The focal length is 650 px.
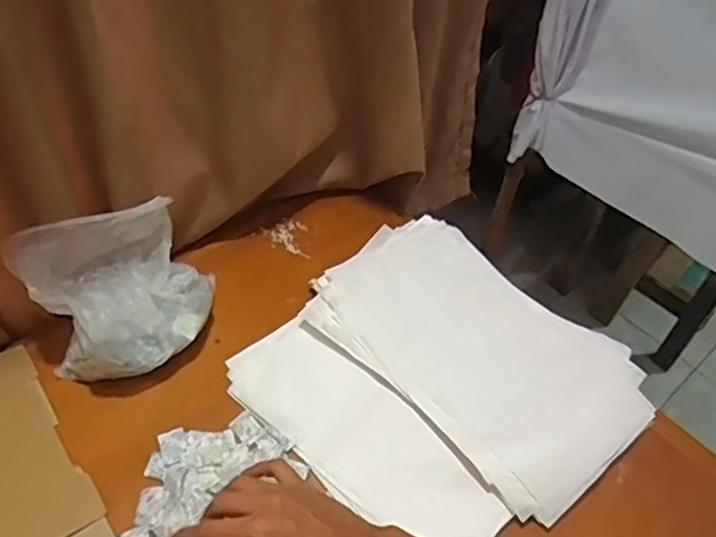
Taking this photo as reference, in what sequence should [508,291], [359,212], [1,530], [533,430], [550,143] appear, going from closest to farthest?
[1,530]
[533,430]
[508,291]
[359,212]
[550,143]

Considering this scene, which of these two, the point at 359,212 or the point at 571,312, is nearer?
the point at 359,212

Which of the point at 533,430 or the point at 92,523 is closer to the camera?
the point at 92,523

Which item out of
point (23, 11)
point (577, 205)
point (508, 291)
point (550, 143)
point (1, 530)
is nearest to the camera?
point (23, 11)

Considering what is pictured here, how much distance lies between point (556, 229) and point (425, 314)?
1233 mm

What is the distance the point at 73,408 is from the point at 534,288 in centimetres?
146.6

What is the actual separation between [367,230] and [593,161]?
16.52 inches

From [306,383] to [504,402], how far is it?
24.8 cm

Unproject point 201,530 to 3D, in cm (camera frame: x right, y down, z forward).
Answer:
(-11.6, 19.3, 48.2)

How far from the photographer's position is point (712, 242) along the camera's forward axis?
3.384 feet

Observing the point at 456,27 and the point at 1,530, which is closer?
the point at 1,530

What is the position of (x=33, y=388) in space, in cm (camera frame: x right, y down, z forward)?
(-39.5, 14.6, 79.6)

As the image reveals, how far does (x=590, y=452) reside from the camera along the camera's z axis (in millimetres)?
746

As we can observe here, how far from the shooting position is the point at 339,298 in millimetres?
883

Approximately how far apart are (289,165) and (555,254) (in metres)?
1.321

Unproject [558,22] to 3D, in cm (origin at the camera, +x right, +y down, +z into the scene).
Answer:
(31.0, -38.0, 101.2)

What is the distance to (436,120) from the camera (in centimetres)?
108.3

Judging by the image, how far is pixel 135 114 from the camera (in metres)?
0.748

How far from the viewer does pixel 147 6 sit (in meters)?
0.677

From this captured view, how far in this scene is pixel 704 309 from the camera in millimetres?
1716

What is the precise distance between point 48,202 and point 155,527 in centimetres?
37.7

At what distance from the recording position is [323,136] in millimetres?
968

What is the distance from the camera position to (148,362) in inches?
31.05
